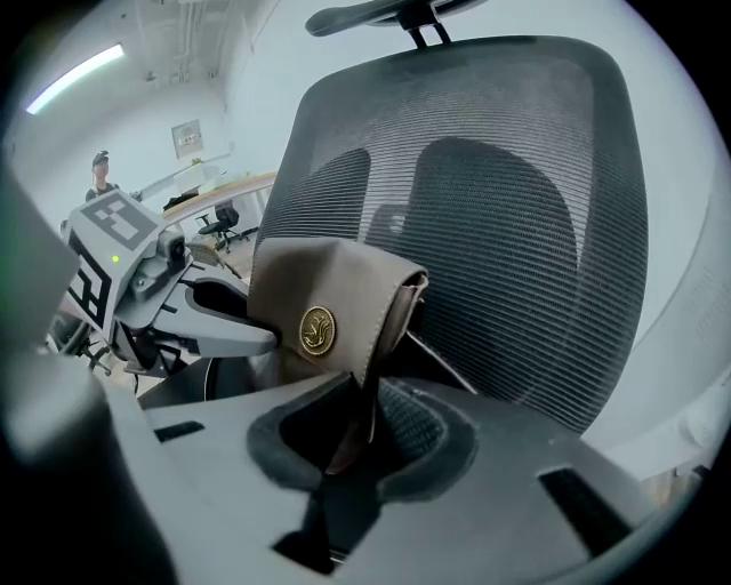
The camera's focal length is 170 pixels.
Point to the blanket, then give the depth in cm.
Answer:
This photo doesn't show any blanket.
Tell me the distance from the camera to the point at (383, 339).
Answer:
9.9 centimetres
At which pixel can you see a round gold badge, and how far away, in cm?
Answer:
(315, 329), 12.5 centimetres
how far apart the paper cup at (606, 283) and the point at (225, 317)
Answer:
I can't spot any paper cup.
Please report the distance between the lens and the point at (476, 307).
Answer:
10.4 centimetres
